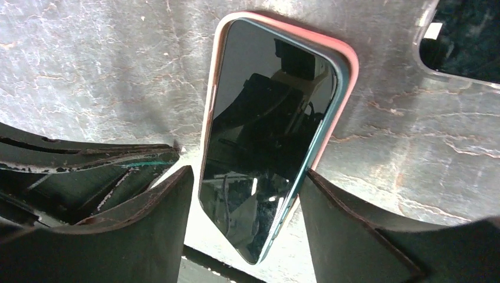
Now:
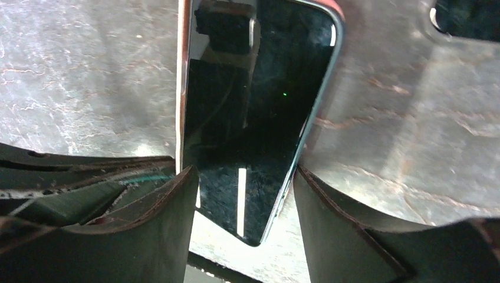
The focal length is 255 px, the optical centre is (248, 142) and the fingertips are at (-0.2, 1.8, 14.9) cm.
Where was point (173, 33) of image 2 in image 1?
[197, 53]
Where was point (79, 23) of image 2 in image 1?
[112, 39]
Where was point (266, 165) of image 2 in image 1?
[275, 172]
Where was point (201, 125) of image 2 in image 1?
[220, 134]
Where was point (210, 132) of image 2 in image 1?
[229, 139]
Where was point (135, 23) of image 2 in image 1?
[163, 43]
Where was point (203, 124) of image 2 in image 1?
[221, 133]
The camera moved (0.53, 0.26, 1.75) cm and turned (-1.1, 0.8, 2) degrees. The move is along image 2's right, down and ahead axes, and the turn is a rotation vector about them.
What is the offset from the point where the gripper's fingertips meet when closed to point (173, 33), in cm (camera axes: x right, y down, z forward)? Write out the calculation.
In image 1: (197, 53)
Lens distortion: small
Corrected for the turn = (197, 53) rotated by (1.1, -0.8, -2) degrees = (190, 49)
Shift in x = 190 − 173 = 17 px
Pixels from centre = 190 − 248 = -58 px
Depth = (focal length × move right − pixels from centre × move ahead) ÷ shift = (255 × 0.53 − (-58) × 1.75) ÷ 17 = (135.15 − (-101.5)) ÷ 17 = 236.65 ÷ 17 = 13.9 cm
Right of the camera = (x − centre x) × depth ÷ focal length = (173 − 248) × 13.9 ÷ 255 = -4.1 cm
Down from the camera = (y − centre y) × depth ÷ focal length = (33 − 142) × 13.9 ÷ 255 = -5.9 cm
Offset = (right, down, depth) − fingertips = (-4.1, -5.9, 13.9) − (-0.2, 1.8, 14.9) = (-3.9, -7.7, -1.0) cm
Between the fingers? no
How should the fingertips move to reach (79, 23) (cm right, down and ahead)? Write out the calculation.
In image 1: (112, 39)
Lens distortion: small
Corrected for the turn = (112, 39) rotated by (1.1, -0.8, -2) degrees = (103, 37)
Shift in x = 103 − 79 = 24 px
Pixels from centre = 103 − 248 = -145 px
Depth = (focal length × move right − pixels from centre × move ahead) ÷ shift = (255 × 0.53 − (-145) × 1.75) ÷ 24 = (135.15 − (-253.75)) ÷ 24 = 388.9 ÷ 24 = 16.2 cm
Right of the camera ≈ -10.9 cm
Down from the camera ≈ -7.7 cm
Offset = (right, down, depth) − fingertips = (-10.9, -7.7, 16.2) − (-0.2, 1.8, 14.9) = (-10.7, -9.5, 1.3) cm
Between the fingers? no
